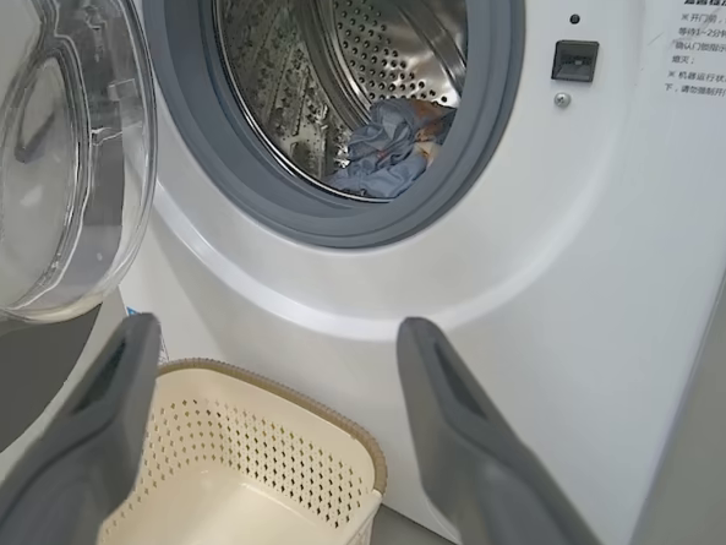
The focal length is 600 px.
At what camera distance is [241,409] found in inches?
23.86

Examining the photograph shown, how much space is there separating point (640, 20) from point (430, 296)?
229 mm

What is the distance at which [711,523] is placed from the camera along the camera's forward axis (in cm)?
61.1

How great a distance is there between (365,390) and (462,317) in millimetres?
129

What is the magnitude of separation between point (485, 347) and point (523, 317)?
40mm

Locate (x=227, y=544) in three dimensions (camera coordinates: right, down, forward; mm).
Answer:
(-131, 263, 580)

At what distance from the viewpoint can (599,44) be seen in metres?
0.323

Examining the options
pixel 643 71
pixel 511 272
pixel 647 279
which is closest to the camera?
pixel 643 71

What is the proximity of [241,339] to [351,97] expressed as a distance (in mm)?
309

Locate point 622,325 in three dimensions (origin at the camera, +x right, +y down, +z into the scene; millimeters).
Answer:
(147, 29, 376)

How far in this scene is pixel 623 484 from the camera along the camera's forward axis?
16.98 inches

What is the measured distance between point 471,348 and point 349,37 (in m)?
0.422

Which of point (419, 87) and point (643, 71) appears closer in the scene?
point (643, 71)

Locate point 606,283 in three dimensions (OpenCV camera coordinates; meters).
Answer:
(0.136, 0.005, 0.368)

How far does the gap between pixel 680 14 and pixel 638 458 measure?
268mm

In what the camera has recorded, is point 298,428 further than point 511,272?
Yes

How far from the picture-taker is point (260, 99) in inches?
23.18

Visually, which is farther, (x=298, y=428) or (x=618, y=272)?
(x=298, y=428)

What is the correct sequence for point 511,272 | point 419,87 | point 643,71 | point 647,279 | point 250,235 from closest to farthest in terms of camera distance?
point 643,71, point 647,279, point 511,272, point 250,235, point 419,87

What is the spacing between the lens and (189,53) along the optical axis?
497 millimetres

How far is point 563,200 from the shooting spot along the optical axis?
0.373m

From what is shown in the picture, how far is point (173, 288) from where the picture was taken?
61.4 centimetres

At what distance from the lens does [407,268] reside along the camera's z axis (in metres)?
0.465
